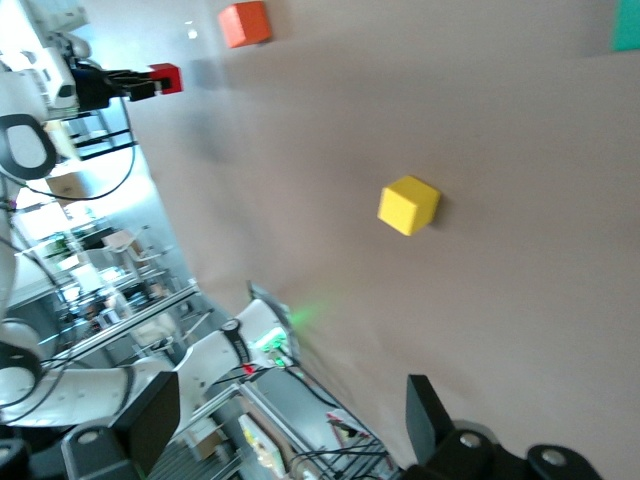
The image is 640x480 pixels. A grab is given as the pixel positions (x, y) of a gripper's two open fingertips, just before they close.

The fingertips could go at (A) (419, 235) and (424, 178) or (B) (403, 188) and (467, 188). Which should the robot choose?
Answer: A

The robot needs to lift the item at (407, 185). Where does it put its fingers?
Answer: [[396, 174], [424, 232]]

